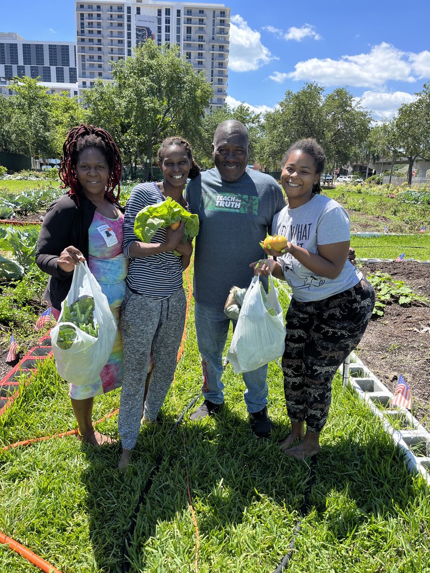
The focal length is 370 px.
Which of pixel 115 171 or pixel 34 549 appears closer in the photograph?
pixel 34 549

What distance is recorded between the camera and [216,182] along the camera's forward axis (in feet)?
8.21

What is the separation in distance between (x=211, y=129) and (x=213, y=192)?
1737 inches

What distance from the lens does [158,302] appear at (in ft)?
7.54

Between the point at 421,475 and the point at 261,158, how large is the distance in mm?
44581

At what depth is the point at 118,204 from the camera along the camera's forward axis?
250 cm

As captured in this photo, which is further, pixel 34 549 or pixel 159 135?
pixel 159 135

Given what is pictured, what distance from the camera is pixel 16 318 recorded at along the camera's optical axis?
4172 mm

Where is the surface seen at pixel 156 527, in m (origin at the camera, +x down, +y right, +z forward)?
(1.32, -0.32, 2.01)

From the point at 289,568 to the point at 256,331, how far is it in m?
1.21

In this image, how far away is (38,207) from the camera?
37.7 ft

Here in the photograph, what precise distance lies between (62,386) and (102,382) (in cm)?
94

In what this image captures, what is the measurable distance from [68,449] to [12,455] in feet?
1.14

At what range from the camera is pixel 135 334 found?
2297 millimetres

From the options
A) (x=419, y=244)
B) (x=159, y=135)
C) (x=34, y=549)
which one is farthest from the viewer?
(x=159, y=135)

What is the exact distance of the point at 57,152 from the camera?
129ft

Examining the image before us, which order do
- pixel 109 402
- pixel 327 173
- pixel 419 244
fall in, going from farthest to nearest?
pixel 327 173 → pixel 419 244 → pixel 109 402

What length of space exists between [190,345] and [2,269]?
2.98 metres

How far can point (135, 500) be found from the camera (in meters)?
2.16

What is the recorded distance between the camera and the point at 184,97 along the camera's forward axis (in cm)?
3014

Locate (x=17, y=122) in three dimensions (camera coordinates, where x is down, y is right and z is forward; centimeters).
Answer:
(-1639, -1967, 3656)

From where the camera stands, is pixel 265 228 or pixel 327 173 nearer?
pixel 265 228

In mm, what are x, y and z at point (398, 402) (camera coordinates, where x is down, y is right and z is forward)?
(855, 1350, 2699)
